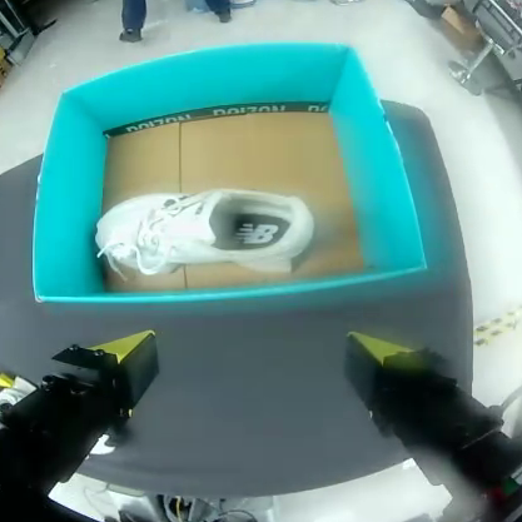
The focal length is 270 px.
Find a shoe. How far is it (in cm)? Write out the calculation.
Position in the image: (153, 234)
Edge pixels: (203, 193), (205, 262)
Span in the image = √((205 − 203)² + (262 − 193)²) = 69 px
True span ≈ 7.1 cm
Distance = focal length × true span / span in the image = 270 × 7.1 / 69 = 27.8 cm
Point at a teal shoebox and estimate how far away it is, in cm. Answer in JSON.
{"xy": [233, 80], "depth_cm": 31.8}
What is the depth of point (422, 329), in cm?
34.7
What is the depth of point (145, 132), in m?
0.397
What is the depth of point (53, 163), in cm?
25.1
